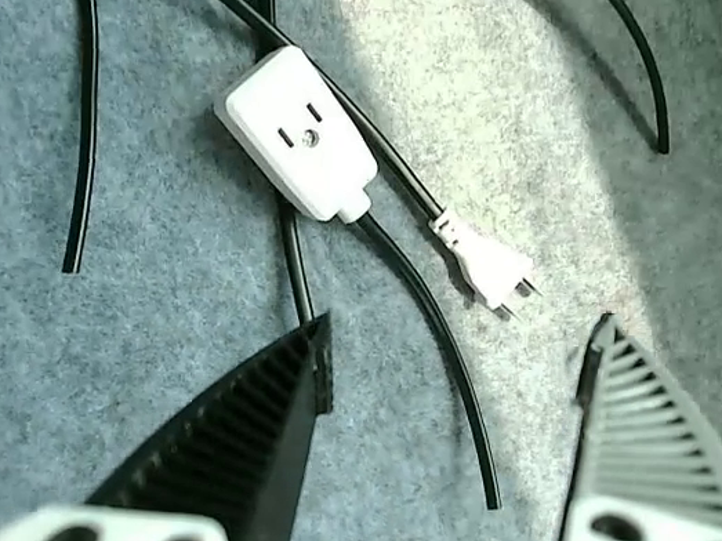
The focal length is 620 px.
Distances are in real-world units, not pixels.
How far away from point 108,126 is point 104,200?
0.024 meters

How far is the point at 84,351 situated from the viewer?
0.209m

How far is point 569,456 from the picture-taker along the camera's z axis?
0.259 metres

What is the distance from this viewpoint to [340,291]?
223mm

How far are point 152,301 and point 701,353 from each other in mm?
222

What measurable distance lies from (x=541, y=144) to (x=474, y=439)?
113 millimetres

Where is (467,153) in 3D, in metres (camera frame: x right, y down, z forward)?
(0.038, -0.042, 0.223)

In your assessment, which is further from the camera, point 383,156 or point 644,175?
point 644,175

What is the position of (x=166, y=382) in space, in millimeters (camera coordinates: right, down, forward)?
(-67, 38, 217)

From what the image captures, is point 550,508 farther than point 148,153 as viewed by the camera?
Yes

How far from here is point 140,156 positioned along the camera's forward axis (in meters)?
0.199

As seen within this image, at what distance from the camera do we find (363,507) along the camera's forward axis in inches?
9.58

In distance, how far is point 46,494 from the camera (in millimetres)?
216

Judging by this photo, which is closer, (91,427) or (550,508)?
(91,427)

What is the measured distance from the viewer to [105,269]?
0.204 meters

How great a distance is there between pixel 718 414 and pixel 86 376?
10.07 inches

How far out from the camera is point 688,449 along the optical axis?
8.9cm
